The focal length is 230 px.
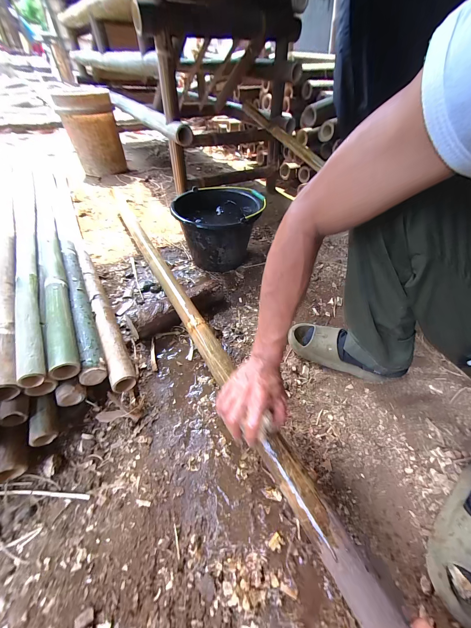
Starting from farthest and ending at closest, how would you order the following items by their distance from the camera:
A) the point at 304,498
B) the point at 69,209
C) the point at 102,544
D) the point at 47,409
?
the point at 69,209 > the point at 47,409 > the point at 102,544 > the point at 304,498

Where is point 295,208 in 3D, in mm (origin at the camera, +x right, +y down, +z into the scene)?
(77, -136, 300)

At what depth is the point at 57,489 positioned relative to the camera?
1.278 ft

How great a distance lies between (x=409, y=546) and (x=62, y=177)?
1.878 meters

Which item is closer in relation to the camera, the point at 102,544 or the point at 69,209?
the point at 102,544

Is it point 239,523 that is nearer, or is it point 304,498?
point 304,498

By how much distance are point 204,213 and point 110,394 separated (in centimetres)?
64.4

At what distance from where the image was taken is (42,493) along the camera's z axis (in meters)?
0.381

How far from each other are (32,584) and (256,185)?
1556 mm

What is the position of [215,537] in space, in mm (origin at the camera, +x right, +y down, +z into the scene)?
(-31, 351, 366)

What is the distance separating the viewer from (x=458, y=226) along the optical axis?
0.859ft

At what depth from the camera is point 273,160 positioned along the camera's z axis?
48.12 inches

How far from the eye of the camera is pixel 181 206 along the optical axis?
0.784 metres

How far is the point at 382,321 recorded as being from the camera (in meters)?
0.407

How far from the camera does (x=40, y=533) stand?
13.83 inches

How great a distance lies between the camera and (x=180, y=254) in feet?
2.865

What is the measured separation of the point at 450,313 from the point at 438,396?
1.092 feet

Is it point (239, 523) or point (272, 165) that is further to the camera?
point (272, 165)

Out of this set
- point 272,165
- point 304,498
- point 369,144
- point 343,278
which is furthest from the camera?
point 272,165

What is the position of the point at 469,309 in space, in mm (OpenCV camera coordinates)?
(316, -6, 314)

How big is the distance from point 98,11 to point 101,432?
1563mm

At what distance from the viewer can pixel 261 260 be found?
0.866m

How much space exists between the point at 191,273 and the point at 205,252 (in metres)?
0.100
